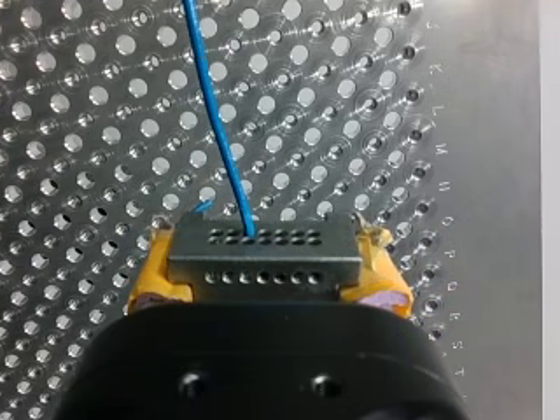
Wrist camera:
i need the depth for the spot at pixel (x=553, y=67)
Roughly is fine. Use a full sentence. In this image, the depth of the spot at pixel (x=553, y=67) is roughly 269 millimeters.
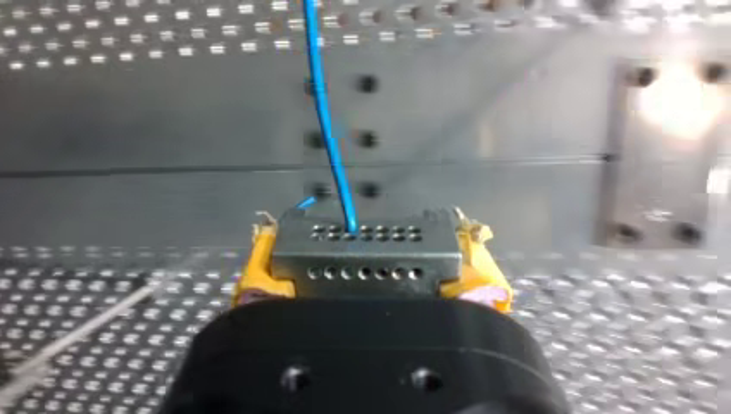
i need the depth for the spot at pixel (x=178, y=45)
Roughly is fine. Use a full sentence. In this image, the depth of the spot at pixel (x=178, y=45) is roughly 306 millimeters.
